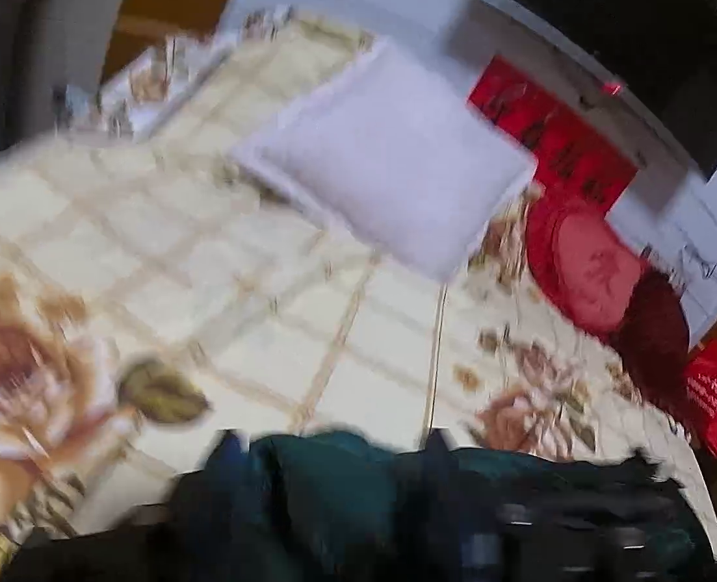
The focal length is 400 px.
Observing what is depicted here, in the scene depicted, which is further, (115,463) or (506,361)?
(506,361)

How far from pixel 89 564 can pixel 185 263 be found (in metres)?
0.34

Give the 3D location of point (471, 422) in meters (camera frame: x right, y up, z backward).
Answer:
(0.118, -0.132, -0.383)

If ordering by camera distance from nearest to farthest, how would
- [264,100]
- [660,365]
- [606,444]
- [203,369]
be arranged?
[203,369] → [606,444] → [264,100] → [660,365]

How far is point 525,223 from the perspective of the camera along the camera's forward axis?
90.4cm

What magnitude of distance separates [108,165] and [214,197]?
0.486ft

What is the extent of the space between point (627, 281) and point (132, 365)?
111.0cm

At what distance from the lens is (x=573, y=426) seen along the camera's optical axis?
1.547 feet

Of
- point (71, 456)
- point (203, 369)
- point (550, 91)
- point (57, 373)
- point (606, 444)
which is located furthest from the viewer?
point (550, 91)

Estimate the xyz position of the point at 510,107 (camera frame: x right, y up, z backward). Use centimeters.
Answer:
(37.2, 45.5, -85.6)

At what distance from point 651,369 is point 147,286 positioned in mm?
1162

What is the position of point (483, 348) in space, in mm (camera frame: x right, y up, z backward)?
(166, -73, -504)

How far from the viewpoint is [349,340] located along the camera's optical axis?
1.291ft

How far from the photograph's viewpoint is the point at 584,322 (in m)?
0.89

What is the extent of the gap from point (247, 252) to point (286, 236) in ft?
0.24

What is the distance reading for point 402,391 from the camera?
37.2 cm

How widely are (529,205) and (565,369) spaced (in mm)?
472

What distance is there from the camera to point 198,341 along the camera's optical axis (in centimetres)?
29.2

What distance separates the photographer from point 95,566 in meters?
0.05

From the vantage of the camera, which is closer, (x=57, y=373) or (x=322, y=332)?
(x=57, y=373)

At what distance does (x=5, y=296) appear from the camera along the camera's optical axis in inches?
9.02

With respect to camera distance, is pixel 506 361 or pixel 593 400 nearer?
pixel 506 361

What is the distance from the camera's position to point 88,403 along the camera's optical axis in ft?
0.71
